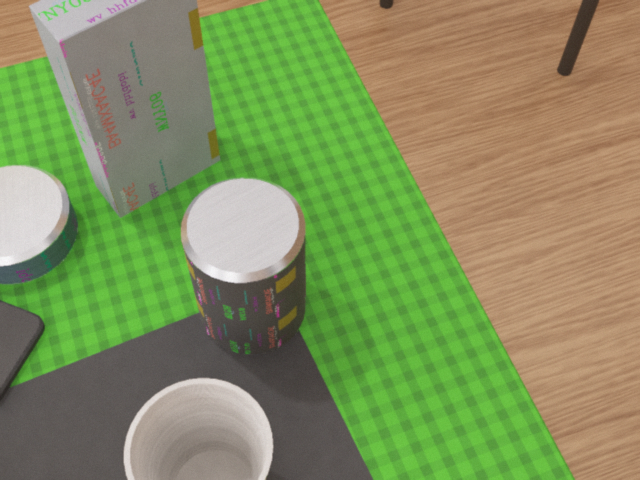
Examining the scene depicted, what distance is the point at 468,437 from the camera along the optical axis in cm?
54.1

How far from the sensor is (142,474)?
1.508ft

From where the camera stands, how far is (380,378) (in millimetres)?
562

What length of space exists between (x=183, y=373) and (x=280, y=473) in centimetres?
9.5

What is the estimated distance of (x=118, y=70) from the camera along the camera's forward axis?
51.5 centimetres

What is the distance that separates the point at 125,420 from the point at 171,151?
0.193m

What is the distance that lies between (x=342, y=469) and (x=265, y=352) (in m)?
0.093

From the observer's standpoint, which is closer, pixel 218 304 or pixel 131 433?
pixel 131 433

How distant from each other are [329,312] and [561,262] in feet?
2.930

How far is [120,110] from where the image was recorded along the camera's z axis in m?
0.541

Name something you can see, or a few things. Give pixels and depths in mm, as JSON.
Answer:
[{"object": "box", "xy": [133, 91], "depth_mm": 536}]

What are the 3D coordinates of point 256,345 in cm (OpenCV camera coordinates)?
(-4.2, 7.0, 55.2)

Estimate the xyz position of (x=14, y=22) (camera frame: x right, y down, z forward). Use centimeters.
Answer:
(-60.6, -43.1, 165.9)

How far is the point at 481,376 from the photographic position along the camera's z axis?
0.563m

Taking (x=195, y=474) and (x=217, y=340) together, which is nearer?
(x=195, y=474)

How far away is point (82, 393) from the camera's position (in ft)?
1.814

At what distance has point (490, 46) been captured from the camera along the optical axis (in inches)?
64.65
